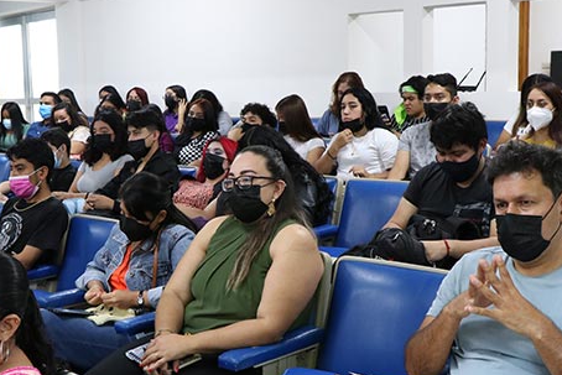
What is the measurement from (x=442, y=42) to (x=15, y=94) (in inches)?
239

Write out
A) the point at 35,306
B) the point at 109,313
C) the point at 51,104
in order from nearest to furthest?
the point at 35,306 < the point at 109,313 < the point at 51,104

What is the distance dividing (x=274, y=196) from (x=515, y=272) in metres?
0.88

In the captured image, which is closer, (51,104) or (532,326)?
(532,326)

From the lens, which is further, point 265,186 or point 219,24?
point 219,24

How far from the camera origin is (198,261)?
101 inches

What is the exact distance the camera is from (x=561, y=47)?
805cm

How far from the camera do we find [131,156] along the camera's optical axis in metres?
4.57

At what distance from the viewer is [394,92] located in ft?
23.8

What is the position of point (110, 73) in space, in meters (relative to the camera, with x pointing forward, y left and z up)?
(9.84, 2.10, 1.40)

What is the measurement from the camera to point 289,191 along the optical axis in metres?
2.56

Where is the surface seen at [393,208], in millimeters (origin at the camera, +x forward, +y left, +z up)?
(3533, -490, -93)

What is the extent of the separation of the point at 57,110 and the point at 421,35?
122 inches

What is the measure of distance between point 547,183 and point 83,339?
64.1 inches

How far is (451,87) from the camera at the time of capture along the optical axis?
521 cm

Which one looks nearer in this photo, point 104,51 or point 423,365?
point 423,365

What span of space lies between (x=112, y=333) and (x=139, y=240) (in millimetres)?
397

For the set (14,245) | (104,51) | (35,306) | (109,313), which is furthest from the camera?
(104,51)

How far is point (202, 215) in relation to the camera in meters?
3.97

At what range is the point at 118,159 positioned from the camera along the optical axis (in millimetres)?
4661

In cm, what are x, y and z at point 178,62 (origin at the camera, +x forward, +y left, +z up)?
(895, 114, 139)

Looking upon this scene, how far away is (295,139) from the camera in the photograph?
193 inches

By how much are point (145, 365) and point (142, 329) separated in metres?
0.29
